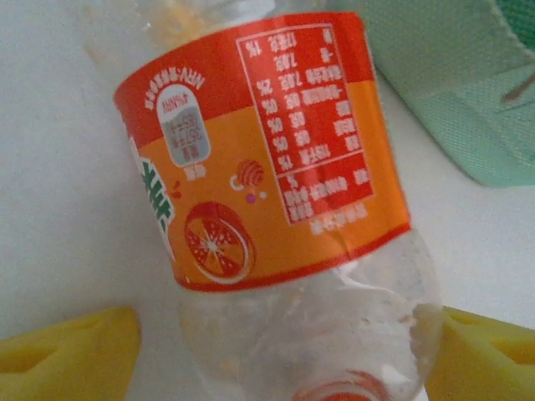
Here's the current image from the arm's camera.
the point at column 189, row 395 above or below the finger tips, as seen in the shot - Below.
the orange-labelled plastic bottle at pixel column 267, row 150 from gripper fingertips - 56 millimetres.
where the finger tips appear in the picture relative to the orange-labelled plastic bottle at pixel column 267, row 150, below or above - Below.
